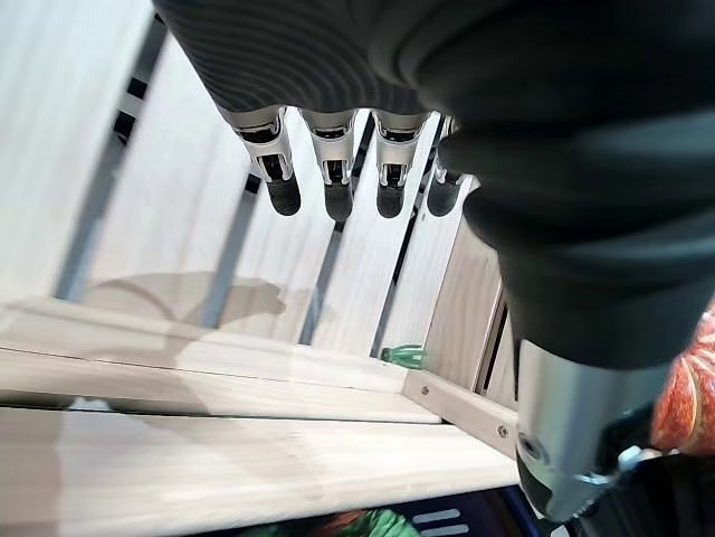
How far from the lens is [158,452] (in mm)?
114

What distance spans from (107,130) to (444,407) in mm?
276

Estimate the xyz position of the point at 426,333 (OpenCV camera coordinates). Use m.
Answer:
(0.060, 0.044, 0.340)

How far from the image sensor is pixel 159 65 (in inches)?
7.58

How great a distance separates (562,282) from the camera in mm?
49

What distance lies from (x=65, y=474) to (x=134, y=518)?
2.4 centimetres

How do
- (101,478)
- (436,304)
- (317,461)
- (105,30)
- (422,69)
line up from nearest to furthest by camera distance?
(422,69), (101,478), (317,461), (105,30), (436,304)

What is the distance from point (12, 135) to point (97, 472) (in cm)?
16.7

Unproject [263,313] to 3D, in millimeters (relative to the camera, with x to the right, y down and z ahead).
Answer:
(-71, 17, 245)

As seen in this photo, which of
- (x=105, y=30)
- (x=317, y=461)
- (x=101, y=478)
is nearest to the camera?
(x=101, y=478)

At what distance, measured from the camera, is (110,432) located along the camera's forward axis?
118 mm

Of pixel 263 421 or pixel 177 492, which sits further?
pixel 263 421

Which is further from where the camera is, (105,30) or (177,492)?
(105,30)

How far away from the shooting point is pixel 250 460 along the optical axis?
0.420 feet

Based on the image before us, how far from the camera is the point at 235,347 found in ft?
0.737

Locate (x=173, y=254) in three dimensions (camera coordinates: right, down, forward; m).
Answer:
(-0.114, -0.021, 0.210)

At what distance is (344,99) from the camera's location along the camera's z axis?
87 mm

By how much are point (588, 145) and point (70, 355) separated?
0.679 feet

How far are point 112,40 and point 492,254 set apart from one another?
0.971 feet

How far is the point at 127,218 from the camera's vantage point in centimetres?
19.5

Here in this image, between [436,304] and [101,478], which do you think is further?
[436,304]

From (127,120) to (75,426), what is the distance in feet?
0.519

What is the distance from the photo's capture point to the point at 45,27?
0.162 meters
